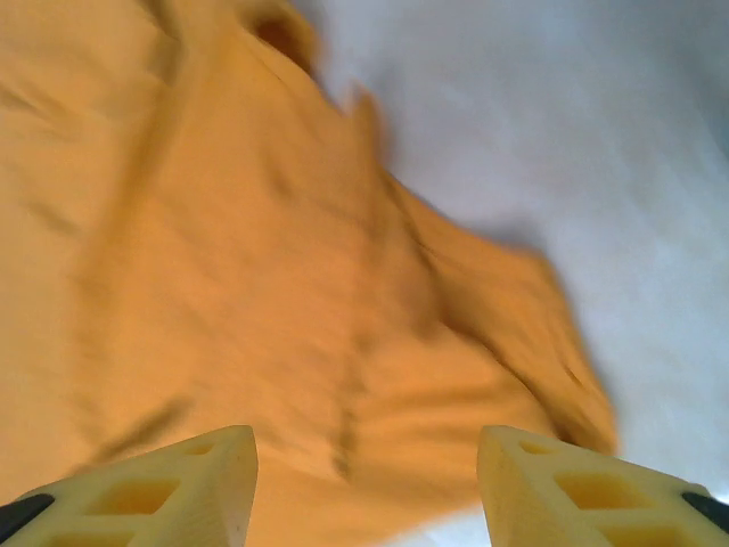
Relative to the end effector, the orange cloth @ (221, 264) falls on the left.
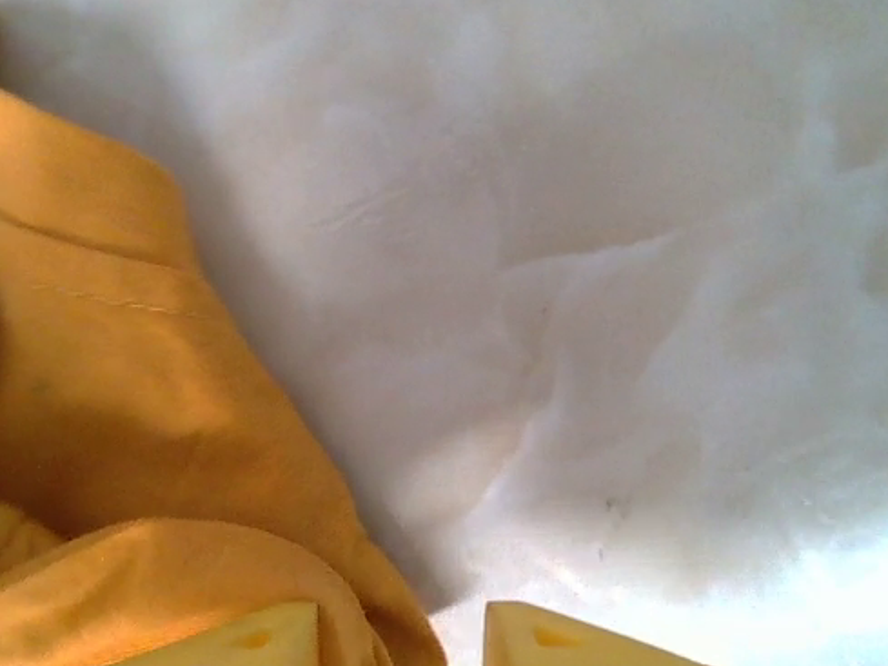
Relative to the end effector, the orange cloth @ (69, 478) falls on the left.
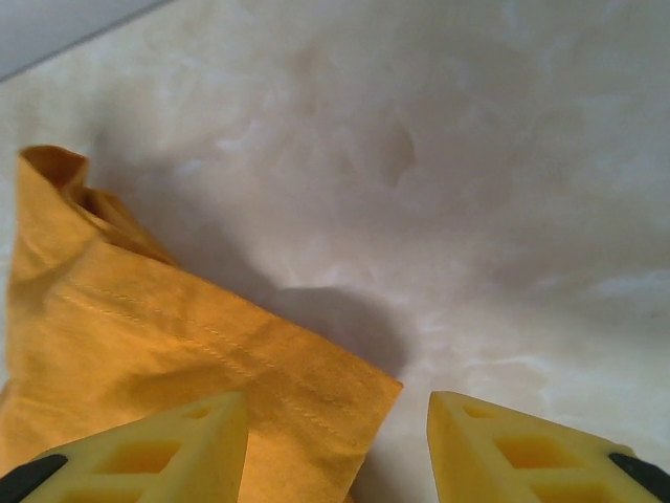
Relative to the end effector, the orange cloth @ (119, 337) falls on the left.
